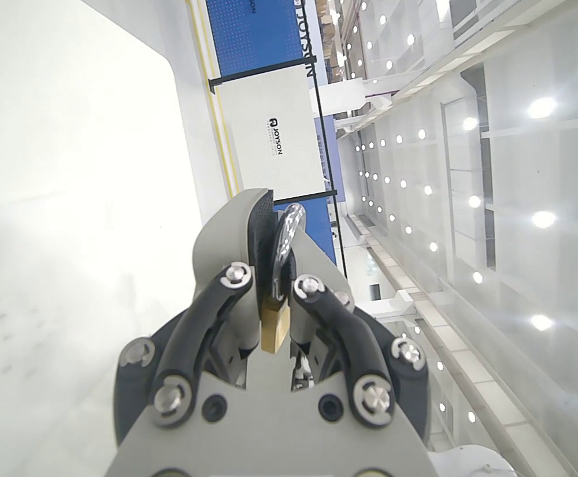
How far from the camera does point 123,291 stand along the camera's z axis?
0.35m

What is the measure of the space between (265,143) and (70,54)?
2789 mm

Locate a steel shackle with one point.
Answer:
(287, 235)

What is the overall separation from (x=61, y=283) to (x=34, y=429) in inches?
5.00

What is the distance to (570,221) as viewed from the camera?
126.51 inches

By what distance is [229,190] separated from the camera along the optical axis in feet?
9.97

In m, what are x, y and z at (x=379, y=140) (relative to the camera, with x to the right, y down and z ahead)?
(2.392, -2.575, 7.172)

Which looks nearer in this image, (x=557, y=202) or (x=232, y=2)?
(x=232, y=2)

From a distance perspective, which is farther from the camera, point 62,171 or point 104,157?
point 104,157

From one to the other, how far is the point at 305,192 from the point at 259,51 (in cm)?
153.2

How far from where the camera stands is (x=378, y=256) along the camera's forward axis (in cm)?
768.2

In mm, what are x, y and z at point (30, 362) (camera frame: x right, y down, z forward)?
(-223, 108, 225)

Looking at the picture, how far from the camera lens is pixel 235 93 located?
110.80 inches

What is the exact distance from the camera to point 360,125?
23.295 feet

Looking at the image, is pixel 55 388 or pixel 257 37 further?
pixel 257 37

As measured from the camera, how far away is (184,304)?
1.709 feet

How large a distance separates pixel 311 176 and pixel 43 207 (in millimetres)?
2895

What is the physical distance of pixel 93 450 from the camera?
284 mm
